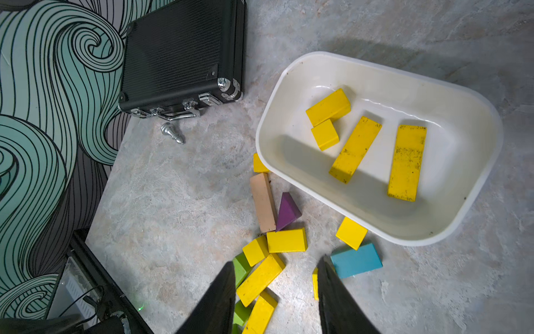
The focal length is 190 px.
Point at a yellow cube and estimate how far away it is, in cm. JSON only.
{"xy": [332, 108], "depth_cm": 27.3}
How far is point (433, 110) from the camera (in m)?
0.227
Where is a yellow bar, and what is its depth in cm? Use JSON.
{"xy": [271, 267], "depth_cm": 29.4}
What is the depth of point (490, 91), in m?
0.234
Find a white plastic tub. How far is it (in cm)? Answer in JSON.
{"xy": [395, 96], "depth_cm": 24.5}
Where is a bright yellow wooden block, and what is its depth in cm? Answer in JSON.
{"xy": [410, 135], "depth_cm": 24.4}
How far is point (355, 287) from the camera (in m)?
0.262
